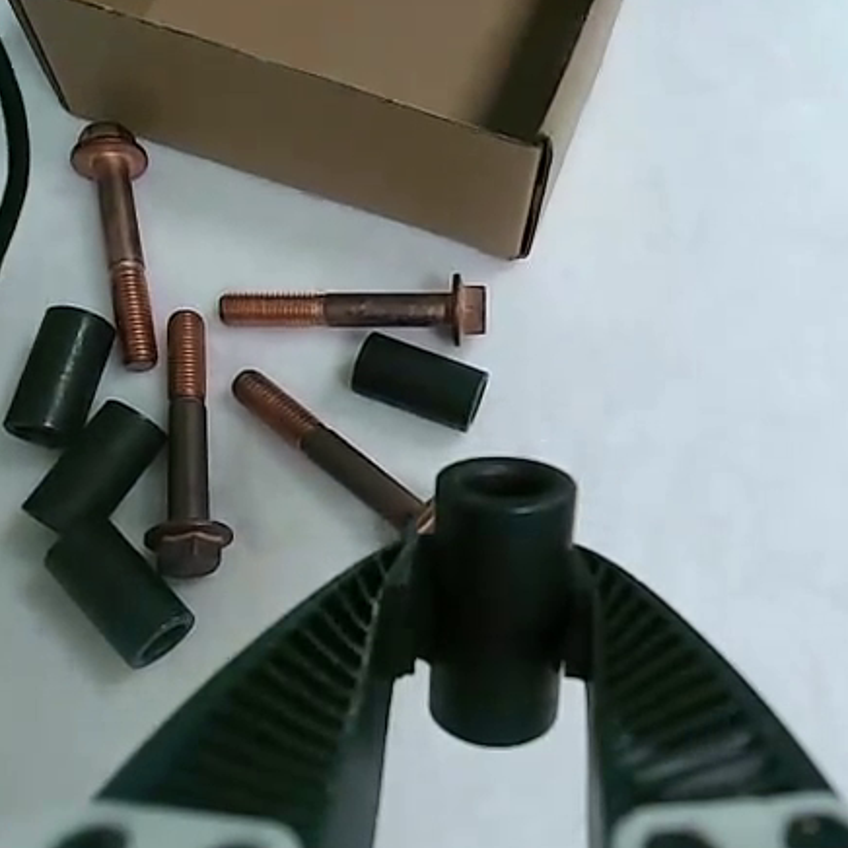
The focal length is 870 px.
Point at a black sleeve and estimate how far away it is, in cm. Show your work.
Pixel: (500, 617)
Edge pixels: (499, 746), (508, 458)
Span in the image = sqrt((508 - 499)**2 + (746 - 458)**2) = 288 px
True span ~ 4.5 cm
Distance = focal length * true span / span in the image = 870 * 4.5 / 288 = 13.6 cm
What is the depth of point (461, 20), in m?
0.31
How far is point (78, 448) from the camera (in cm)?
21.8
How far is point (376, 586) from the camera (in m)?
0.12
